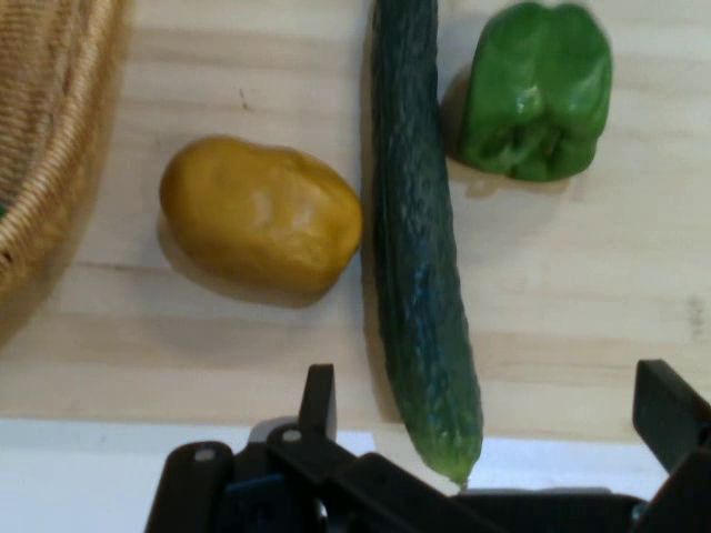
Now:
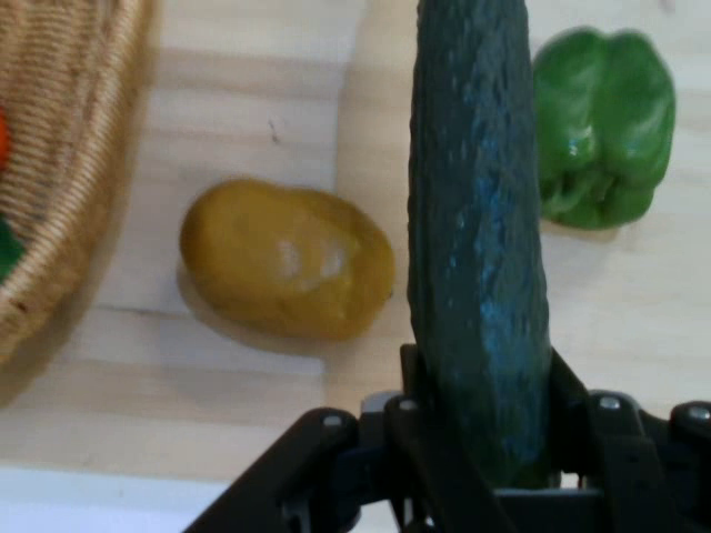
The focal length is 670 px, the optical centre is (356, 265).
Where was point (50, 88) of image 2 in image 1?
[29, 63]
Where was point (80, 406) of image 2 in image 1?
[66, 357]
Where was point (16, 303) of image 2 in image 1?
[3, 252]
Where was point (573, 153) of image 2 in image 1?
[521, 110]
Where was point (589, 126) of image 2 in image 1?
[534, 85]
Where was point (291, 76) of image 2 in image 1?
[259, 47]
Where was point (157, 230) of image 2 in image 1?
[134, 193]
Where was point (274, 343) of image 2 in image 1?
[249, 296]
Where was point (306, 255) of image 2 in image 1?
[276, 206]
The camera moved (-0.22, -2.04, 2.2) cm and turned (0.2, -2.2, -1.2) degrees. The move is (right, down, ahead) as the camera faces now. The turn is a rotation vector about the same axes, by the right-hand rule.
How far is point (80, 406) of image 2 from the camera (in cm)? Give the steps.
In image 1: (66, 357)
Lens distortion: small
With the camera's turn undone = (66, 357) rotated by (-0.2, 2.2, 1.2) degrees = (94, 352)
Parallax in y = 352 − 406 = -54 px
Pixels from centre = 352 − 265 = 87 px
Depth = (focal length × move down − pixels from centre × move ahead) ÷ parallax = (670 × (-2.04) − 87 × 2.2) ÷ (-54) = (-1366.8 − 191.4) ÷ (-54) = -1558.2 ÷ (-54) = 28.9 cm
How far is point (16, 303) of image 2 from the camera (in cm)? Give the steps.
In image 1: (3, 252)
Lens distortion: small
With the camera's turn undone = (3, 252) rotated by (-0.2, 2.2, 1.2) degrees = (36, 248)
Parallax in y = 248 − 303 = -55 px
Pixels from centre = 248 − 265 = -17 px
Depth = (focal length × move down − pixels from centre × move ahead) ÷ parallax = (670 × (-2.04) − (-17) × 2.2) ÷ (-55) = (-1366.8 − (-37.4)) ÷ (-55) = -1329.4 ÷ (-55) = 24.2 cm
